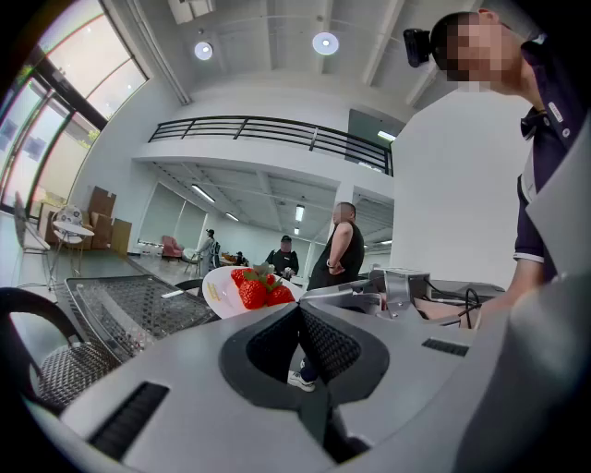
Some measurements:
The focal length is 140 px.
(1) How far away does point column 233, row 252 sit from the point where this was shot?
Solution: 506.4 centimetres
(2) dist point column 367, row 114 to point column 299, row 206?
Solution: 339.0 centimetres
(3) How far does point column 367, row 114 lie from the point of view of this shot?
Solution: 294.3 centimetres
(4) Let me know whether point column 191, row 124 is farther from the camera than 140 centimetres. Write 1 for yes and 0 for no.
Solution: 1
